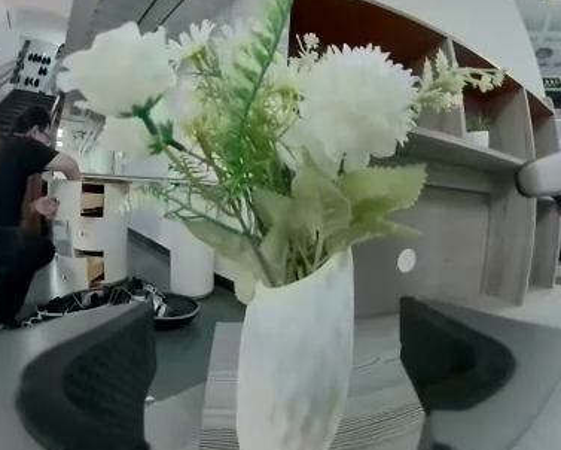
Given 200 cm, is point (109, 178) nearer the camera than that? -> Yep
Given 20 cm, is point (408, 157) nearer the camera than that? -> Nope
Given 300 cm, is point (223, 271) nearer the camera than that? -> Yep
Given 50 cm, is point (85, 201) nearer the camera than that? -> Nope
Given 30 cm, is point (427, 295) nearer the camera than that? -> Nope
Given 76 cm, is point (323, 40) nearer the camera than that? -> Yep
